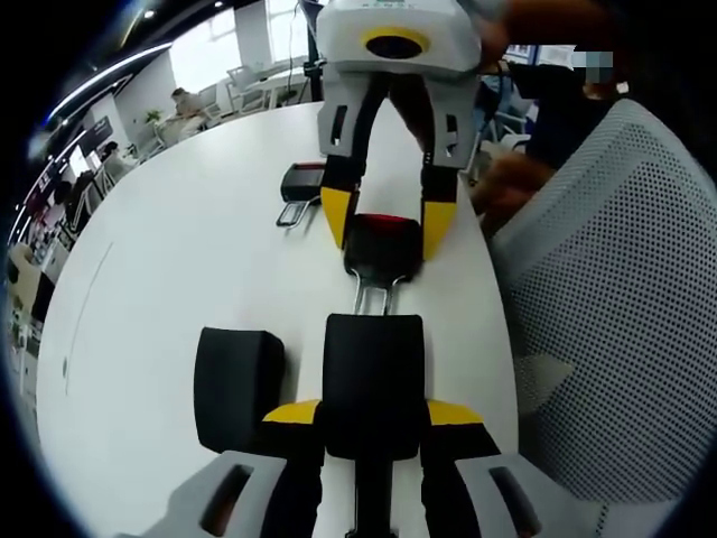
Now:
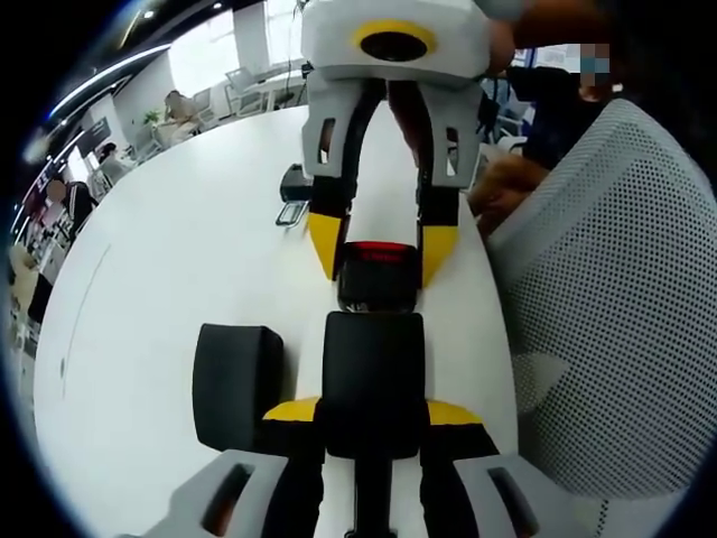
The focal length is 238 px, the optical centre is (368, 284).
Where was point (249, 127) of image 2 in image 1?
[251, 125]
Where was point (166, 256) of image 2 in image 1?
[167, 256]
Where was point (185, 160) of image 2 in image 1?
[187, 159]
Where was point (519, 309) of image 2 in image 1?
[522, 312]
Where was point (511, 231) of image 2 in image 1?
[515, 232]
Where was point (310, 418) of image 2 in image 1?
[310, 420]
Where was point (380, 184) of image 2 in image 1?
[382, 183]
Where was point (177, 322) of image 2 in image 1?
[178, 323]
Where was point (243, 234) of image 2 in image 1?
[244, 235]
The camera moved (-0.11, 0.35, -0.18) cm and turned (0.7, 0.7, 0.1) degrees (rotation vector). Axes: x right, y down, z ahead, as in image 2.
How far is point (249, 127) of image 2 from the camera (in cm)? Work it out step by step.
Same point in image 1: (251, 125)
Lens distortion: too large to triangulate
Depth ≈ 40.9 cm
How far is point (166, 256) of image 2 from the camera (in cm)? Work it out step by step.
Same point in image 1: (167, 256)
Lens distortion: too large to triangulate
Depth ≈ 20.0 cm
